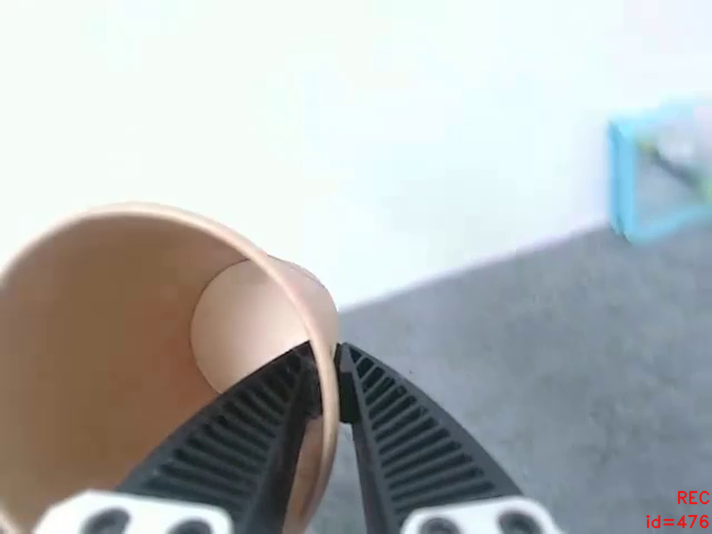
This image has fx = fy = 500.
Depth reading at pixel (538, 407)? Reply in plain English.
From where the picture was taken, pixel (538, 407) is about 40.5 cm away.
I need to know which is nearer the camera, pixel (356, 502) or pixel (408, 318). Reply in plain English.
Weighing pixel (356, 502) against pixel (408, 318) for camera distance, the nearer is pixel (356, 502).
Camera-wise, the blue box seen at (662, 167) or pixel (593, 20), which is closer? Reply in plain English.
Looking at the blue box seen at (662, 167) and pixel (593, 20), the camera sits closer to pixel (593, 20).
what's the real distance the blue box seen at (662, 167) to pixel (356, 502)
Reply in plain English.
Taking depth into account, the blue box seen at (662, 167) and pixel (356, 502) are 43.0 cm apart.
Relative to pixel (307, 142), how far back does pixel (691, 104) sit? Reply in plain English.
Behind pixel (307, 142), at a greater camera distance, sits pixel (691, 104), by 6.6 cm.
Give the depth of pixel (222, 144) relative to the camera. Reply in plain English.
In camera coordinates, pixel (222, 144) has a depth of 39.2 cm.
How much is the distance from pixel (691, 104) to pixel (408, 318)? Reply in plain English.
A string stretched from pixel (691, 104) to pixel (408, 318) would measure 33.4 cm.
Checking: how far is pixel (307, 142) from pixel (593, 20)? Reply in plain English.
The estimated distance from pixel (593, 20) to pixel (307, 142) is 24.8 cm.
